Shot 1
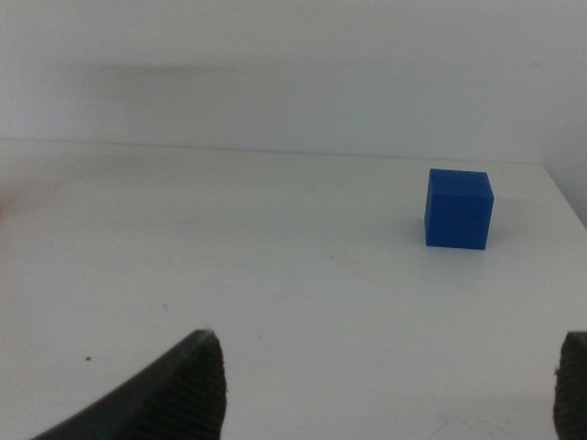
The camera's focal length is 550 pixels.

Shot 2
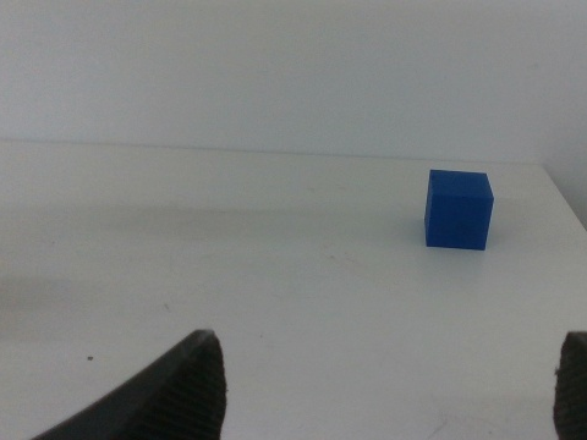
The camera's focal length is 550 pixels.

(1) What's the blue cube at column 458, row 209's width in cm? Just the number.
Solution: 5.2
